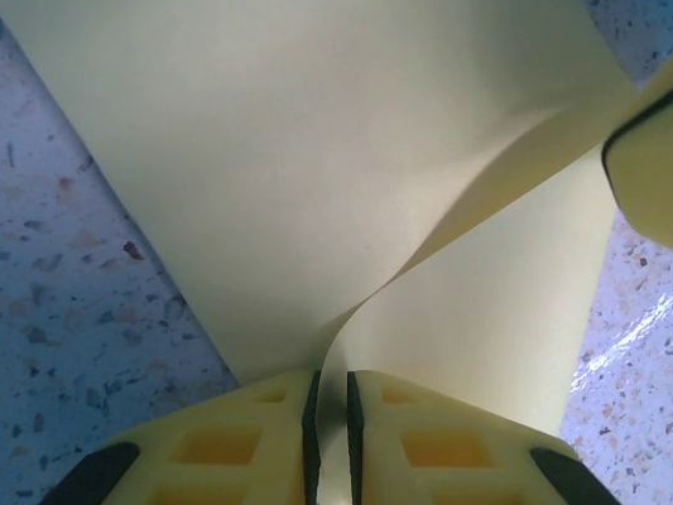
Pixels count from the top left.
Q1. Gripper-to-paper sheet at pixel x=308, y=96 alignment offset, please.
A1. 0.005 m left / 0.052 m up

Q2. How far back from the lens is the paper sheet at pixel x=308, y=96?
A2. 0.087 m

